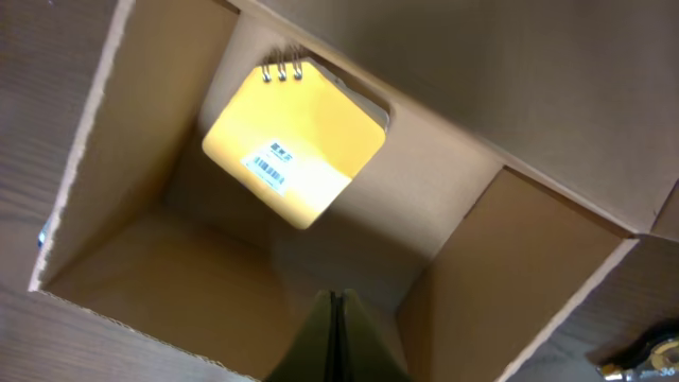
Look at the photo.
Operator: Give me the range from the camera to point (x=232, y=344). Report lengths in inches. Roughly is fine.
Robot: 6 inches
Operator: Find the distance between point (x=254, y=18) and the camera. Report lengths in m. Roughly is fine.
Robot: 0.19 meters
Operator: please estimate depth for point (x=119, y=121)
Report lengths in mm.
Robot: 126 millimeters
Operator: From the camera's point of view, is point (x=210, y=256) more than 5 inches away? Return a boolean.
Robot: True
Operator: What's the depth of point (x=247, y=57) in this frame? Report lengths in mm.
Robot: 197 millimeters
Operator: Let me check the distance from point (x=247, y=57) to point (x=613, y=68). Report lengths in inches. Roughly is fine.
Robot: 7 inches
